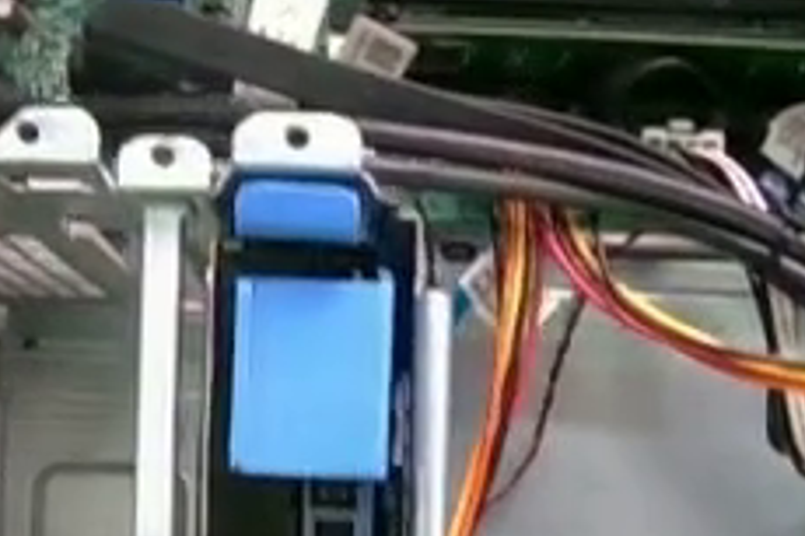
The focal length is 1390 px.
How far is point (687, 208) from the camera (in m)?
0.266
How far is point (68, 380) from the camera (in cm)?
33.8
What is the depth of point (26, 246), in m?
0.244
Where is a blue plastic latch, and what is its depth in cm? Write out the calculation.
Position in the image: (313, 341)
Opposite edges: (308, 479), (316, 280)
Size in pixels = √((316 - 308)² + (479 - 280)²) = 199 px
Physical size ≈ 2.7 cm
Distance = focal length × physical size / size in pixels = 1390 × 2.7 / 199 = 18.9 cm
